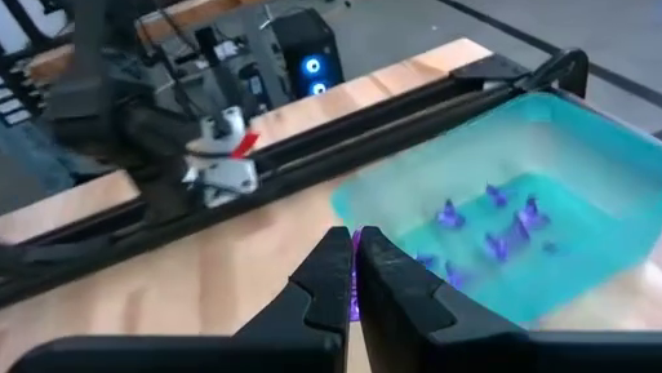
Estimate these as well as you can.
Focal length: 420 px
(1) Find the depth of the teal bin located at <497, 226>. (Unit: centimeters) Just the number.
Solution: 31.8
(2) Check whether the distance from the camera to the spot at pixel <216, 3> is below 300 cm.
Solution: yes
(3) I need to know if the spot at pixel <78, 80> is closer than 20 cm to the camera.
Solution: no
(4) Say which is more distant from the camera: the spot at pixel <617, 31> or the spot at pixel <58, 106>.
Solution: spot at pixel <617, 31>
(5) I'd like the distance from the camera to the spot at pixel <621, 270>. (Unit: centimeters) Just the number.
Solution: 26.6
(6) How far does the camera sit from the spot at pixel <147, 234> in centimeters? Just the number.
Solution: 40.0
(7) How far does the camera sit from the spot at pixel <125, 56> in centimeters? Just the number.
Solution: 34.2
